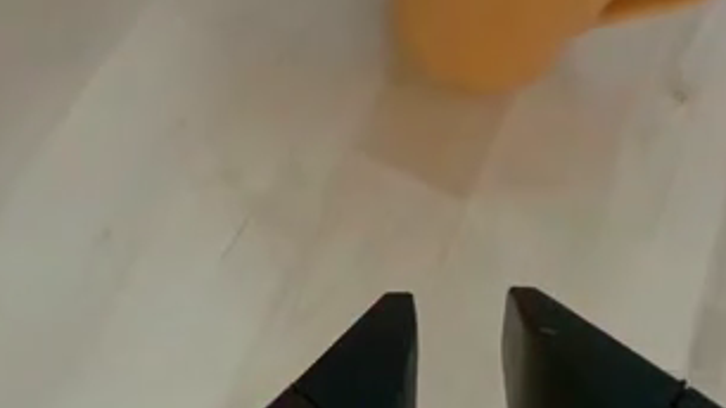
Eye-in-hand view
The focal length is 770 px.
front-most of pixel 608,67, pixel 205,316: pixel 205,316
depth of pixel 41,352: 23.8 centimetres
viewer distance to pixel 546,195: 28.8 centimetres
pixel 665,252 depth value: 28.7 centimetres
pixel 240,79 observed depth: 28.6 centimetres
pixel 720,330 z distance from camera: 27.8 centimetres
